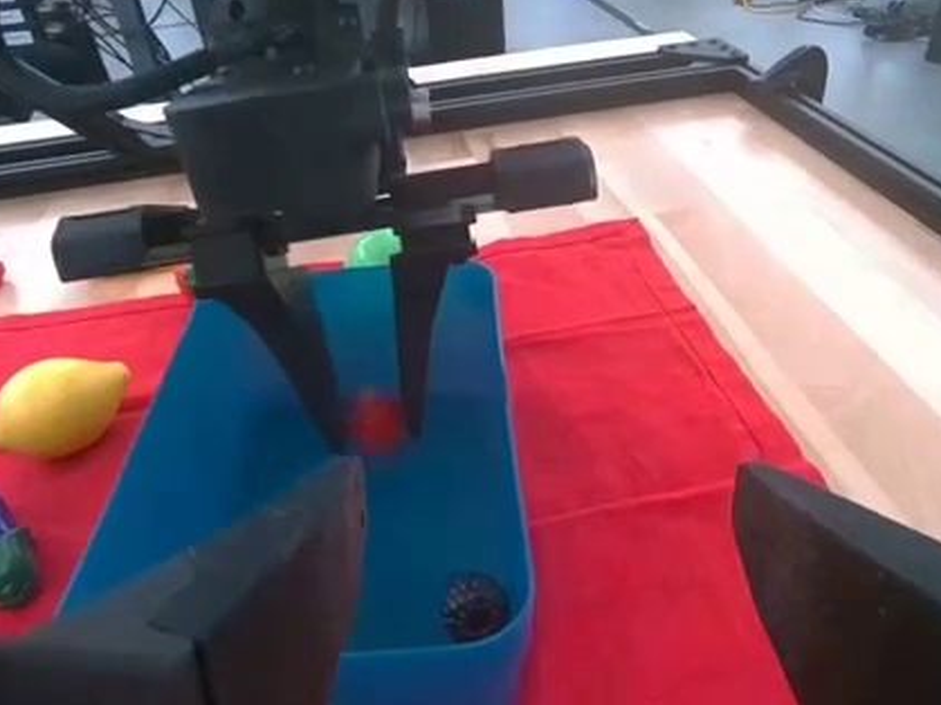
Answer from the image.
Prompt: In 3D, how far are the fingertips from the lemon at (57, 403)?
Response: 28.8 cm.

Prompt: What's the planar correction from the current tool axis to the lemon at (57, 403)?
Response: Left: 19.7 cm, down: 6.1 cm.

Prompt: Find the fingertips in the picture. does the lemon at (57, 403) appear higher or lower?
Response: Higher.

